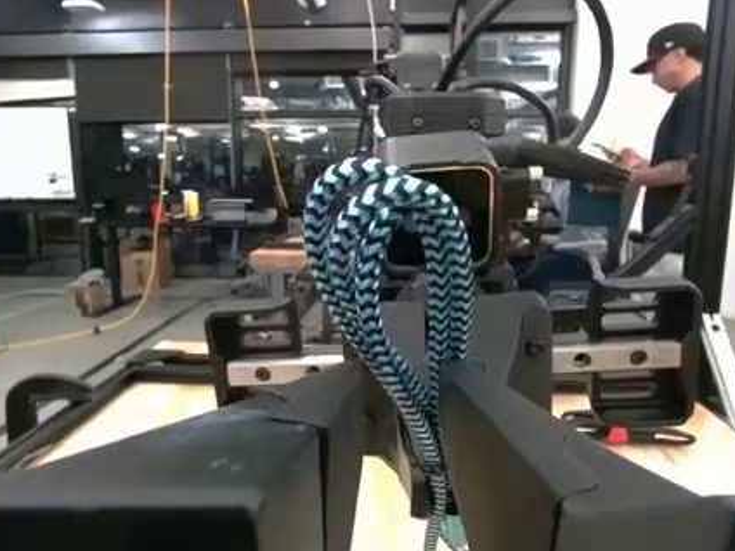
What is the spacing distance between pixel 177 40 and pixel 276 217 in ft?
5.255

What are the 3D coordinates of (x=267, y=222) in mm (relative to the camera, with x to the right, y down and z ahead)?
(-649, -340, 3624)

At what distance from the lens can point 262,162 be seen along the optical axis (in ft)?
13.473

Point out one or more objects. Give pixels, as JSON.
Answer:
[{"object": "person", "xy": [671, 111]}]

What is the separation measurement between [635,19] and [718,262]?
13.010ft

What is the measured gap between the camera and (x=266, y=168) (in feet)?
13.438

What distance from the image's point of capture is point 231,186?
4.060 meters

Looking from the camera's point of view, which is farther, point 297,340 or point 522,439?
point 297,340

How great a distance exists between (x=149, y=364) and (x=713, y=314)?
72.8cm

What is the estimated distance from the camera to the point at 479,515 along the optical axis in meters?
0.080

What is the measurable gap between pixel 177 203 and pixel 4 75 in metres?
1.658

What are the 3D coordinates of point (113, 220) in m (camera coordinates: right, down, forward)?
(-1.772, -0.380, 3.845)

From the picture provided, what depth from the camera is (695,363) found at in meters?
0.221

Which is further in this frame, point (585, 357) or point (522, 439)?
point (585, 357)

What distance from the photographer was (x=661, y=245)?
2.250 feet

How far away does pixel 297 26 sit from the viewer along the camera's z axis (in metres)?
4.135

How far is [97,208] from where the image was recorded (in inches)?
154.96

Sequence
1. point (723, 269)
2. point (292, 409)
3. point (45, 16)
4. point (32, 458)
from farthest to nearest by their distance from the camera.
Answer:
point (45, 16) → point (723, 269) → point (32, 458) → point (292, 409)
